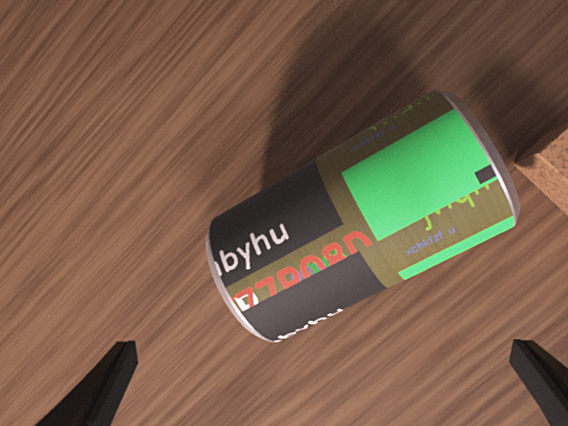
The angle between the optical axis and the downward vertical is 15 degrees.
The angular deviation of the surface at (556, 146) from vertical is 89 degrees.
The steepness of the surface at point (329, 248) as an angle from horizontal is 9 degrees.
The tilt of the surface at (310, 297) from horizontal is 37 degrees.
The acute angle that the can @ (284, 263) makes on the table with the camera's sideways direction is 29 degrees.
